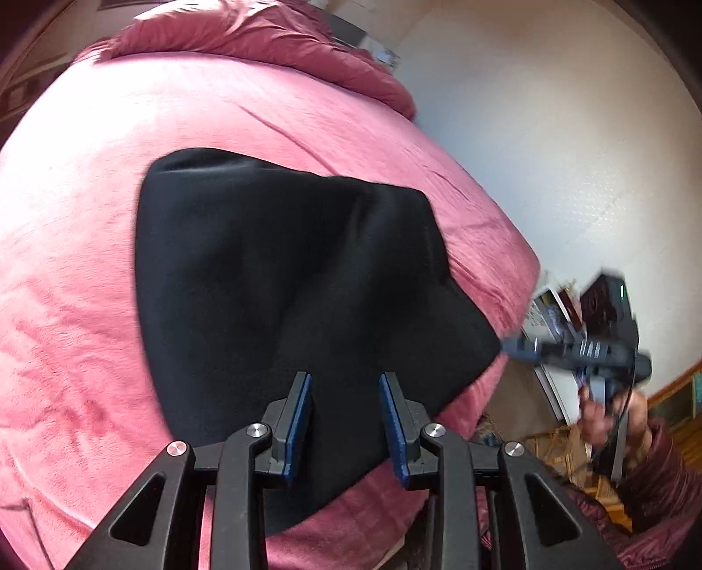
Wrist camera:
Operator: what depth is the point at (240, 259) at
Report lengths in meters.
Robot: 0.157 meters
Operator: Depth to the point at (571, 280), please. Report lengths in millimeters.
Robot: 1323 millimeters
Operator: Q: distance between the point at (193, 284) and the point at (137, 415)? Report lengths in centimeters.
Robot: 8.8 centimeters
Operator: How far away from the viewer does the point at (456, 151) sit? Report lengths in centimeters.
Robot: 164.9 centimeters
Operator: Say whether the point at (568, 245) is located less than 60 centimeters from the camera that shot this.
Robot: no
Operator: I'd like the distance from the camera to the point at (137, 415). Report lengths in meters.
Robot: 0.116 meters
